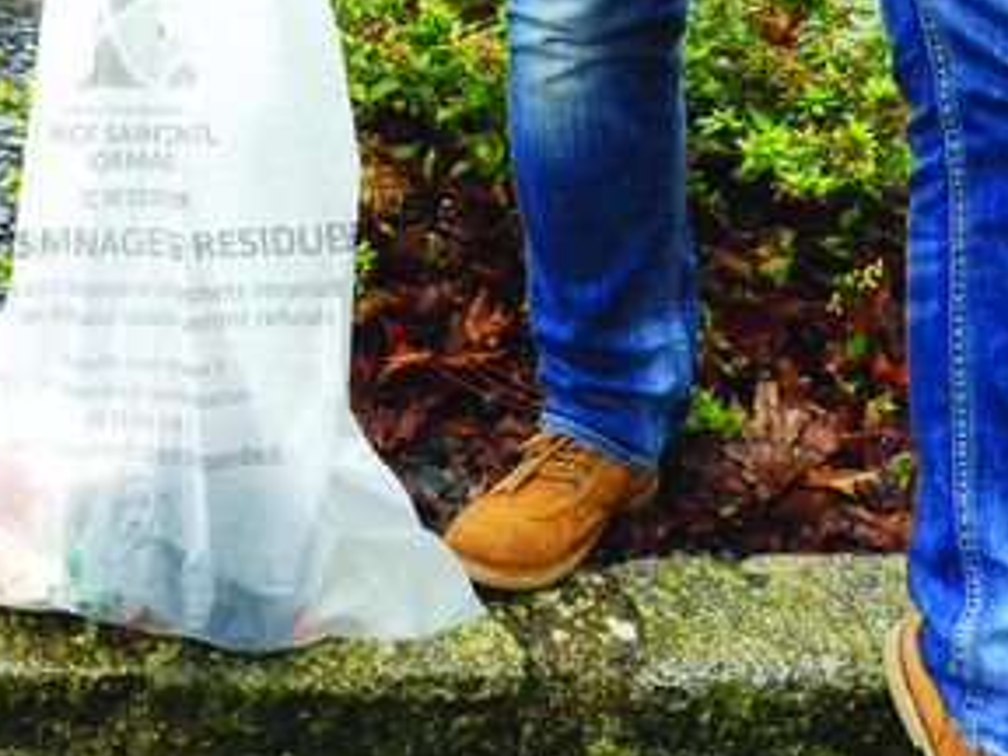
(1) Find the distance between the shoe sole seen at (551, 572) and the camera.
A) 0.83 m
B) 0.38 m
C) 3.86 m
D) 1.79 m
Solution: D)
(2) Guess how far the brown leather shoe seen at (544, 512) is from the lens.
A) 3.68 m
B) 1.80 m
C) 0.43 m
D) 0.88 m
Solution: B)
